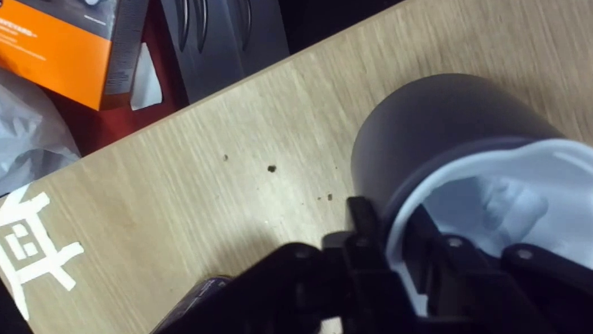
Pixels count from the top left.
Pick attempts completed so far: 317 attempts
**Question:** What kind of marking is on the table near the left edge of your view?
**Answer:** White strips forming a crossed, grid-like shape

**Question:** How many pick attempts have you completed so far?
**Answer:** 317 attempts

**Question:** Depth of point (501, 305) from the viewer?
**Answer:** 89 millimeters

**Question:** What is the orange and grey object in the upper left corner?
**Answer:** It is a box with printing on it.

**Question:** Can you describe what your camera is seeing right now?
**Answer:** A dark gripper is at the rim of a cup-like container, grey outside and white inside, lying on its side on a light wooden surface. White strips mark the surface at the left, and a few small dark specks are scattered on it. Beyond the edge there are an orange and grey box, a whitish plastic bag and something grey with curved dark slots.

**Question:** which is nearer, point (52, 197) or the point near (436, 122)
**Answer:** The point near (436, 122)

